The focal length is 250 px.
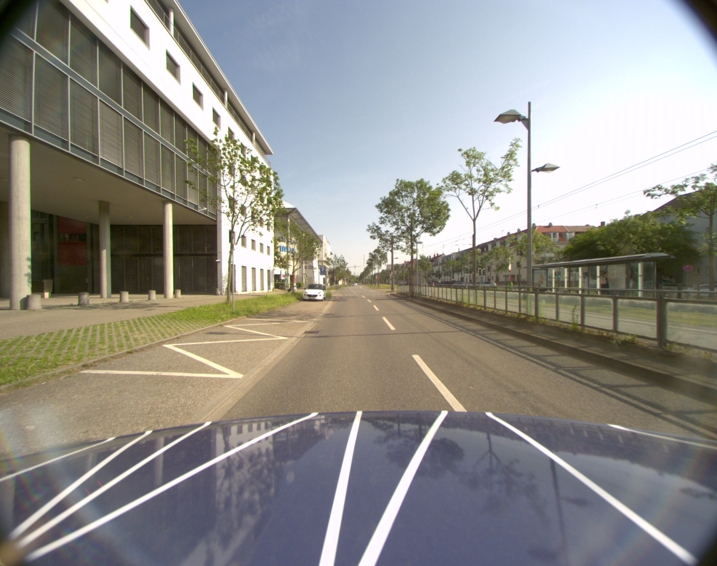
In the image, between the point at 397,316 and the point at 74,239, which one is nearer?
the point at 397,316

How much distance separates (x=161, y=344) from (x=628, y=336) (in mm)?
10914

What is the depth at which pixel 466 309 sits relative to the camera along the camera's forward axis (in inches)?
442

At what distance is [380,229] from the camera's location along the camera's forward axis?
27.2 meters

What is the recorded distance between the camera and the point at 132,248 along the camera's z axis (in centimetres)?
2523

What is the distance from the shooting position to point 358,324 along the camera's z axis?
1039 centimetres

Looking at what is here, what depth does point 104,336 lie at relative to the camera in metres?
6.69

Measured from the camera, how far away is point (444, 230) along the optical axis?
79.0 feet

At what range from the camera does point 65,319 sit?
9.09 m

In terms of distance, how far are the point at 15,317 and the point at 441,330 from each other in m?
15.1

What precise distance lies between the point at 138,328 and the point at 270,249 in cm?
3092

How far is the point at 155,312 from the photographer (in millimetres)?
11238

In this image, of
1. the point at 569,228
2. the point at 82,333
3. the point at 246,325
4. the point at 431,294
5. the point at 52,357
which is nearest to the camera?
the point at 52,357

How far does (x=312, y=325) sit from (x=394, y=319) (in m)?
3.58

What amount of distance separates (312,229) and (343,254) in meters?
16.8

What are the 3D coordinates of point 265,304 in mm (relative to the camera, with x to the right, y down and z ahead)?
(-6010, 1180, 16044)

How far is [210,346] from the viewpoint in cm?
663

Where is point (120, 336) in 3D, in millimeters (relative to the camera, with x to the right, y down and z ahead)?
(-6528, 1371, 6862)

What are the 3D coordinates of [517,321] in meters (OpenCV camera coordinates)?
(4.83, 1.08, 7.70)

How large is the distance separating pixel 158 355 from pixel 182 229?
24.7 metres

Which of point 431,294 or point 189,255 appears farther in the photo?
point 189,255

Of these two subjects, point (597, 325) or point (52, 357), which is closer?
point (52, 357)

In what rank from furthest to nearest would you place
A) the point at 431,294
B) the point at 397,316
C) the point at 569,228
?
the point at 569,228 → the point at 431,294 → the point at 397,316
